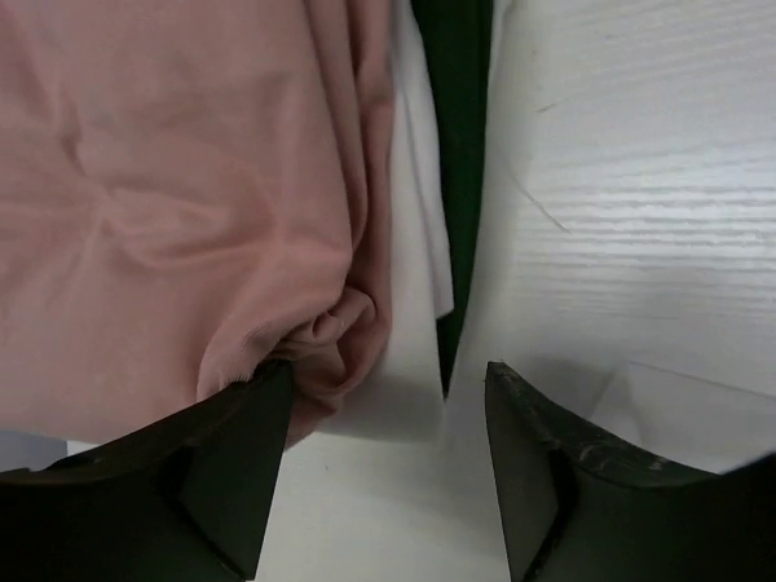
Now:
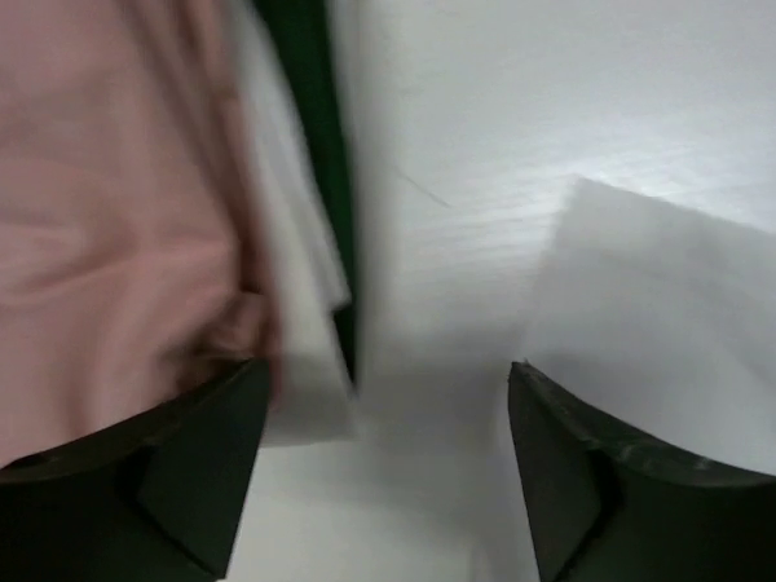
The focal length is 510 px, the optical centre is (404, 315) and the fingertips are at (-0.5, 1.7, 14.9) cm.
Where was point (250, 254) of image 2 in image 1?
[366, 254]
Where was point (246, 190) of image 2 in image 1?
[375, 193]
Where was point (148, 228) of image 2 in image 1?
[280, 220]
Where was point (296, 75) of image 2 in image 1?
[445, 86]
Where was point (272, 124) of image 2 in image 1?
[415, 132]
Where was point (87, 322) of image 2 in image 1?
[215, 292]
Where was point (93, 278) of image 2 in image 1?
[229, 254]
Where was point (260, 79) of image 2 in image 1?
[408, 89]
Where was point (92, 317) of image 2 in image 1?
[221, 288]
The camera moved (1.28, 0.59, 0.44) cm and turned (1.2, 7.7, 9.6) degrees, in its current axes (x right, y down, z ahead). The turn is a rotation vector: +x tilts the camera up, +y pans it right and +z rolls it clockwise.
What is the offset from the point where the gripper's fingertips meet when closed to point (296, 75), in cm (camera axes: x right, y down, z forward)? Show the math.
Same point in image 1: (445, 86)
Lens distortion: small
Corrected for the turn = (445, 86) rotated by (-1.2, -7.7, -9.6) degrees = (339, 100)
Disparity in x = 339 − 296 = 43 px
Pixels from centre = 339 − 404 = -65 px
Depth = (focal length × move right − pixels from centre × move ahead) ÷ disparity = (510 × 1.28 − (-65) × 0.44) ÷ 43 = (652.8 − (-28.6)) ÷ 43 = 681.4 ÷ 43 = 15.8 cm
Right of the camera = (x − centre x) × depth ÷ focal length = (296 − 404) × 15.8 ÷ 510 = -3.3 cm
Down from the camera = (y − centre y) × depth ÷ focal length = (75 − 315) × 15.8 ÷ 510 = -7.4 cm
Offset = (right, down, depth) − fingertips = (-3.3, -7.4, 15.8) − (-0.5, 1.7, 14.9) = (-2.8, -9.1, 0.9) cm
Is that point where the fingertips would close? no
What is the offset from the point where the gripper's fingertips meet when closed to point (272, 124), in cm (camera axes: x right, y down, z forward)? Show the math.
Same point in image 1: (415, 132)
Lens distortion: small
Corrected for the turn = (415, 132) rotated by (-1.2, -7.7, -9.6) degrees = (317, 149)
Disparity in x = 317 − 272 = 45 px
Pixels from centre = 317 − 404 = -87 px
Depth = (focal length × move right − pixels from centre × move ahead) ÷ disparity = (510 × 1.28 − (-87) × 0.44) ÷ 45 = (652.8 − (-38.28)) ÷ 45 = 691.08 ÷ 45 = 15.4 cm
Right of the camera = (x − centre x) × depth ÷ focal length = (272 − 404) × 15.4 ÷ 510 = -4.0 cm
Down from the camera = (y − centre y) × depth ÷ focal length = (124 − 315) × 15.4 ÷ 510 = -5.8 cm
Offset = (right, down, depth) − fingertips = (-4.0, -5.8, 15.4) − (-0.5, 1.7, 14.9) = (-3.5, -7.5, 0.5) cm
Is that point where the fingertips would close? no
